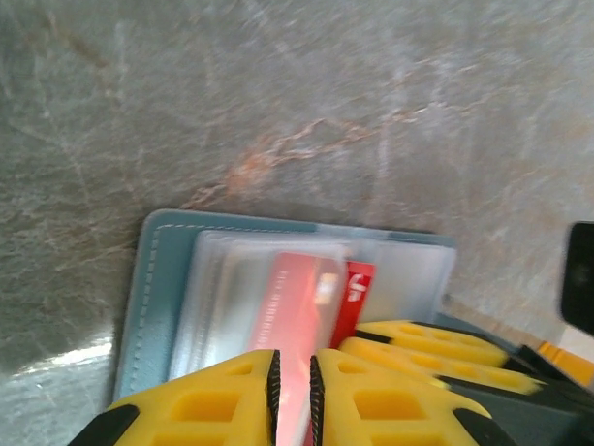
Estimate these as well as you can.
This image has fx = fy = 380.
Input: What's the distance to the red card at (359, 287) from the camera position? A rough figure will do. Don't use digits.
Output: fourteen centimetres
Input: How much more remote from the camera is pixel (354, 156) than the card holder at (151, 302)? A rough figure will do. Don't use digits.
Output: four centimetres
Input: I'd like the distance from the camera to pixel (149, 302). A rough figure will do. Don't use digits.
Output: ten centimetres
